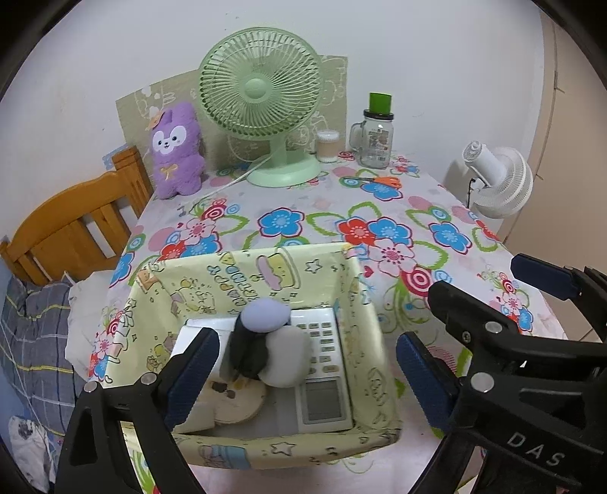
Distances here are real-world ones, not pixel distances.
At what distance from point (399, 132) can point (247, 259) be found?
2.169 ft

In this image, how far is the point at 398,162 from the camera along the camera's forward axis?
54.9 cm

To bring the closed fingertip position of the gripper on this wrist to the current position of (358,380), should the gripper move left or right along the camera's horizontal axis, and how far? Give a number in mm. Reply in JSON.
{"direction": "right", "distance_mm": 38}

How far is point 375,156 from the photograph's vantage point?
49.0 cm

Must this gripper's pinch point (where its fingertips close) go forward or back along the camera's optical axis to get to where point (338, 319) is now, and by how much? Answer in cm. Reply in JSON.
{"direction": "forward", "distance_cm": 7.9}

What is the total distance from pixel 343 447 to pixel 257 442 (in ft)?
0.17

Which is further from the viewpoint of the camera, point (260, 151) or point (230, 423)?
point (260, 151)

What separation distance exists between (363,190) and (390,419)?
1.368 ft

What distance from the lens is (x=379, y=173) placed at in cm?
50.0

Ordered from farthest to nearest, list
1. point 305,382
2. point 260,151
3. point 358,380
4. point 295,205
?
point 260,151, point 295,205, point 305,382, point 358,380

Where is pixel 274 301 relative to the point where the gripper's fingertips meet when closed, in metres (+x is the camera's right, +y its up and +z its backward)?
(-0.029, 0.002, -0.080)

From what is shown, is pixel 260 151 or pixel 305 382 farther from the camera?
pixel 260 151

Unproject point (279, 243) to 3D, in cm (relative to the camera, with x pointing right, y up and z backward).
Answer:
(-3.8, 3.3, -33.7)

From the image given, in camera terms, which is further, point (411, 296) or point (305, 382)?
point (411, 296)

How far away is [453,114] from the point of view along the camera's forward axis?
555 mm

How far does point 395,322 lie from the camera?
244 mm

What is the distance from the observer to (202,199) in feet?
1.47

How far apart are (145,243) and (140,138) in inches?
12.51

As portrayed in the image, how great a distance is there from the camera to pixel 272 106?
1.012ft

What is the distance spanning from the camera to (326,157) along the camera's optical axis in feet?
1.76

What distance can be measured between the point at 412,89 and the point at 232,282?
28.17 inches

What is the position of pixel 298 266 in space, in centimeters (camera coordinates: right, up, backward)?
(-0.6, -0.1, -19.7)

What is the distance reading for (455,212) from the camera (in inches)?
15.42

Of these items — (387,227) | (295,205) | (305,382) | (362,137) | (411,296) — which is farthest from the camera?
(362,137)

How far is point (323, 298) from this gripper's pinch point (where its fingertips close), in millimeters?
96

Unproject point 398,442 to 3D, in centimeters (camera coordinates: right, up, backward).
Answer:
(8.4, -16.1, -15.6)

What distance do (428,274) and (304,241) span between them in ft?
0.61
